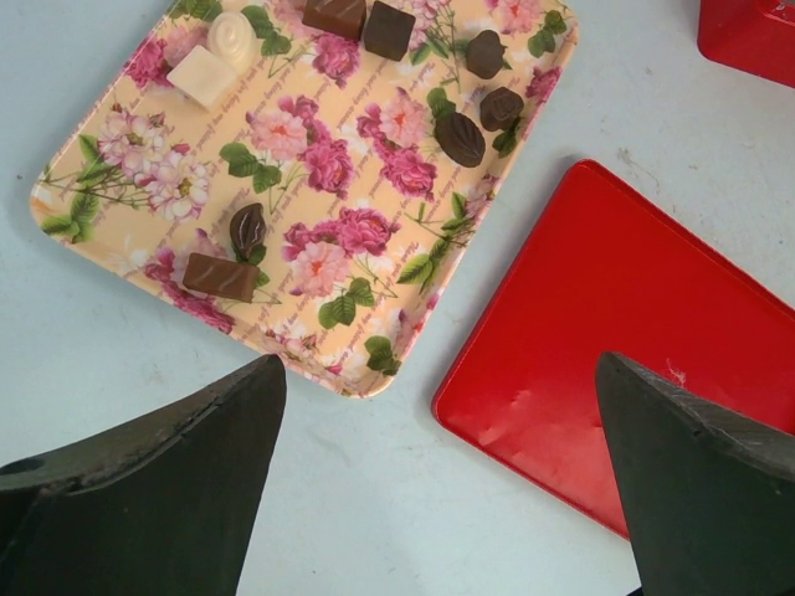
> If only the brown bar seen at <221, 278> can move, must it move right to line up with the gripper?
Yes
> In which horizontal direction in the image should the gripper be moved to line up with the floral tray seen at <313, 145>?
left
> Which vertical direction in the frame gets the floral tray seen at <313, 145> over to the brown bar seen at <221, 278>?
down
